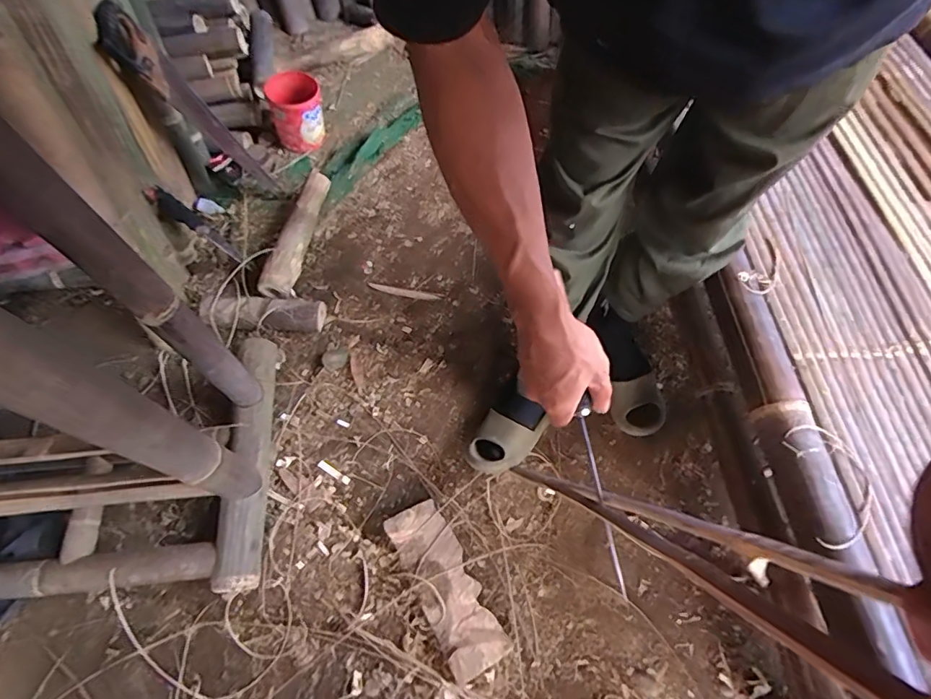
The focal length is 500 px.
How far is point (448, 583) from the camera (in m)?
0.86
